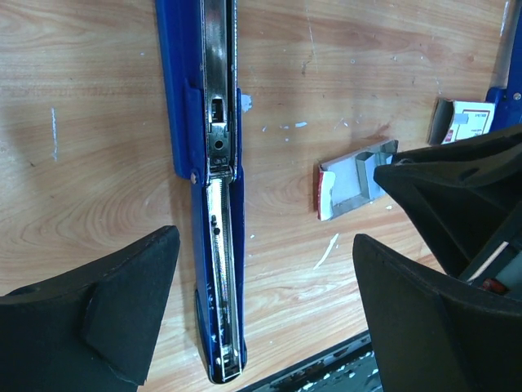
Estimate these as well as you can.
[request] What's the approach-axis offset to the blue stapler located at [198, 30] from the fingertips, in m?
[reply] roughly 0.054 m
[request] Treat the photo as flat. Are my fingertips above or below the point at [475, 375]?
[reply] above
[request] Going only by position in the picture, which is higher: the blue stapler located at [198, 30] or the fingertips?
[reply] the blue stapler located at [198, 30]
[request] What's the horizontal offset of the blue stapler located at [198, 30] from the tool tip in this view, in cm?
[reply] left: 2.8 cm
